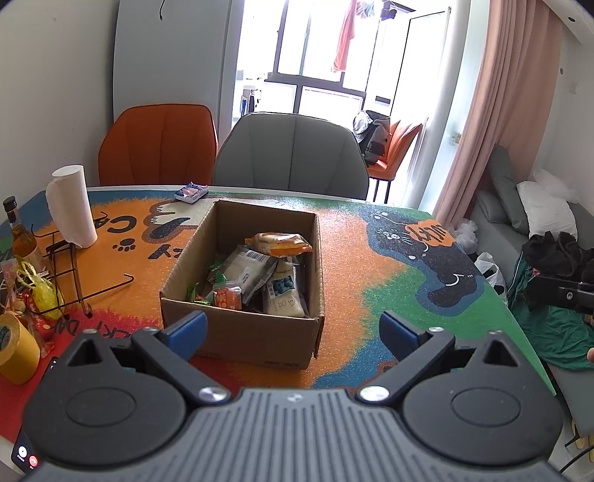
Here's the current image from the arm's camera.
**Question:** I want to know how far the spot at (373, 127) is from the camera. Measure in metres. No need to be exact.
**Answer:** Roughly 1.87 m from the viewpoint.

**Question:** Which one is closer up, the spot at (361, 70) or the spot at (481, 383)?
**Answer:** Should be the spot at (481, 383).

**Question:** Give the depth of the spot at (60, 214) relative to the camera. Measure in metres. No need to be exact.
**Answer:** It's 0.34 m away.

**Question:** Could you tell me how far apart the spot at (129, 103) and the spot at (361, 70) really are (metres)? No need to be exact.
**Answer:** About 2.84 m, straight-line.

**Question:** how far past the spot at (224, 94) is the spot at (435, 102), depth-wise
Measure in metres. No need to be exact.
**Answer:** Around 0.70 m deeper.

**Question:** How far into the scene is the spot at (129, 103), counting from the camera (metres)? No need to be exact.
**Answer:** That's 0.86 m.

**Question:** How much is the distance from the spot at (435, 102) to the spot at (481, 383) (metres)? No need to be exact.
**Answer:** Approximately 2.14 m.

